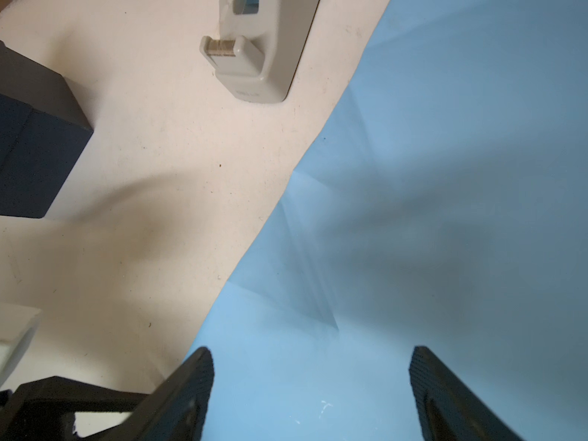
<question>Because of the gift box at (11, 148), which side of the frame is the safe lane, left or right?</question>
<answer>right</answer>
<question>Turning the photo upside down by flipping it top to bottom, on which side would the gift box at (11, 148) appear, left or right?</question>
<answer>left</answer>
